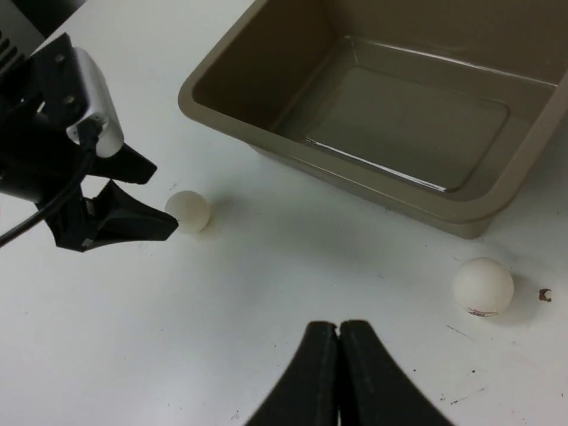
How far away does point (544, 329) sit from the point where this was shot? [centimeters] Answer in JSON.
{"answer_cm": 35.4}

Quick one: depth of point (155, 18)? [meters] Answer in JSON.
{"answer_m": 0.744}

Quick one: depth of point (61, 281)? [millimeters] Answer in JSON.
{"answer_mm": 543}

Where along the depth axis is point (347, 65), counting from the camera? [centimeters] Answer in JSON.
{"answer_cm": 55.8}

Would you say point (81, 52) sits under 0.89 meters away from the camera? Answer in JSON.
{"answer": true}

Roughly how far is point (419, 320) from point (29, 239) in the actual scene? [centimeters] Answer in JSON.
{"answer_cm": 42.6}

